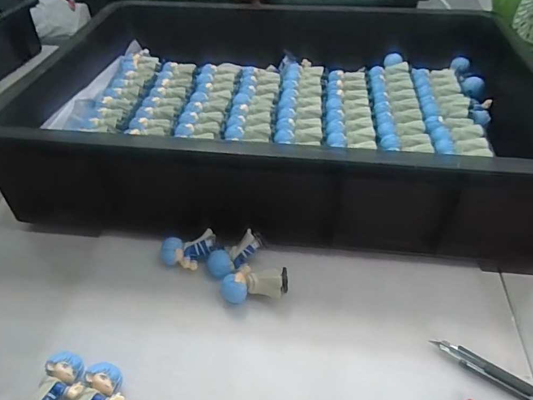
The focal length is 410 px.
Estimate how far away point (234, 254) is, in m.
0.40
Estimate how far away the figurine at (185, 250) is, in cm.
41.6
